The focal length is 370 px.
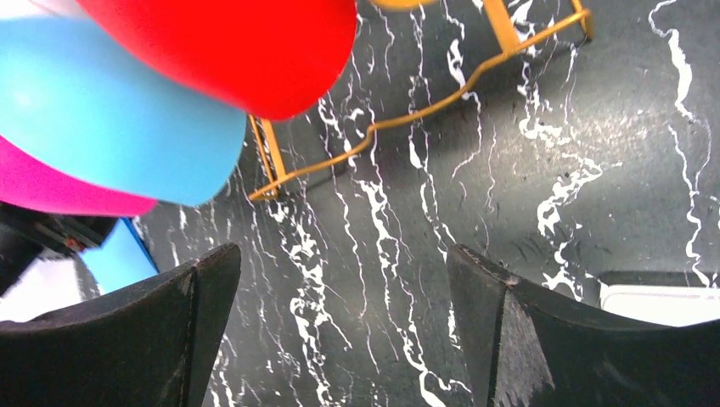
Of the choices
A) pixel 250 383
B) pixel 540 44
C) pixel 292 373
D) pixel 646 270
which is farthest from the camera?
pixel 250 383

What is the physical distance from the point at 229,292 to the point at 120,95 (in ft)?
0.29

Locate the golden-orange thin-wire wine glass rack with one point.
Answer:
[503, 29]

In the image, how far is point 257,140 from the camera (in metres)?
0.45

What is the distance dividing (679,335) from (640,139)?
0.28m

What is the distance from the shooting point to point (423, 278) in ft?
1.15

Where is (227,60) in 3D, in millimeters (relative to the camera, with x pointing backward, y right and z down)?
(-139, -51, -56)

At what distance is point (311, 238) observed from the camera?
0.42 meters

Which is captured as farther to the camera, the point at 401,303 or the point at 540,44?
the point at 401,303

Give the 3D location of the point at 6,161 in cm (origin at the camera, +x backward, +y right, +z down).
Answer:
(-17.5, -17.0, -2.2)

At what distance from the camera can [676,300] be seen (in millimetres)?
227

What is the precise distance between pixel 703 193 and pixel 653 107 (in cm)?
6.6

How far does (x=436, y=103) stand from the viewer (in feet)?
1.09

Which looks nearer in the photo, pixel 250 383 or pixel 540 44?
pixel 540 44

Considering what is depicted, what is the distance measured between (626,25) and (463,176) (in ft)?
0.51

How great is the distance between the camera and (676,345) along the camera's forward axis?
45 mm

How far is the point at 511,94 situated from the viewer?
0.981 ft

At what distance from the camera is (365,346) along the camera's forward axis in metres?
0.39
